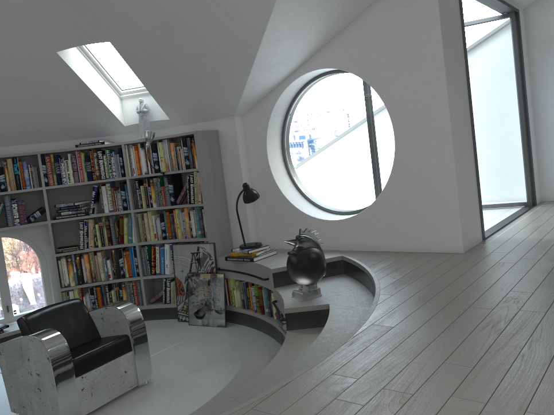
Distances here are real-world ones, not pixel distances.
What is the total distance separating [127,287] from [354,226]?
2.77 m

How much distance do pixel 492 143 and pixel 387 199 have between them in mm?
24444

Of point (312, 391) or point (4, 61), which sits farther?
point (4, 61)

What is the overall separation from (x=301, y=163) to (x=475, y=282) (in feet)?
73.2

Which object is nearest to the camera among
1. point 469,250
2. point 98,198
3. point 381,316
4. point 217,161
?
point 381,316

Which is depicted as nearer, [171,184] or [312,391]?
[312,391]

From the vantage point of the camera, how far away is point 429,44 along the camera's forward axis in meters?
4.13

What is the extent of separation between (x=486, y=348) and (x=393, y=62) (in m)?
2.78

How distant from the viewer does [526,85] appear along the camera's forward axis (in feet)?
20.5

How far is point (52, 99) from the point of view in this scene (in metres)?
5.33

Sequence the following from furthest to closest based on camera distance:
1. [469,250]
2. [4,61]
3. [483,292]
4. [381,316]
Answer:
[4,61], [469,250], [483,292], [381,316]

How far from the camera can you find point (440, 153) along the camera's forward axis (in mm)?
4228

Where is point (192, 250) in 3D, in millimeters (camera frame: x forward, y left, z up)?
(5528, 909, -461)

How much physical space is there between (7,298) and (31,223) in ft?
3.16

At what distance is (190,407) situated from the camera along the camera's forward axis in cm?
363

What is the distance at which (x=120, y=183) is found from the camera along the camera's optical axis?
19.0 ft

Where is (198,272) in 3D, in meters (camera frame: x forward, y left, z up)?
(5.51, 0.85, -0.70)

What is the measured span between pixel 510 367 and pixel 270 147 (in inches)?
146

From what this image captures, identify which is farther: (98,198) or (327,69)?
(98,198)

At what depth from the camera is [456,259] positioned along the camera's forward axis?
159 inches

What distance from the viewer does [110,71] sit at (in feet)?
60.9

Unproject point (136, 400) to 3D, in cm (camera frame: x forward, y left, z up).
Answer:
(386, 105, -144)

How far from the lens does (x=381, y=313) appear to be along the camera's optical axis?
9.81 feet
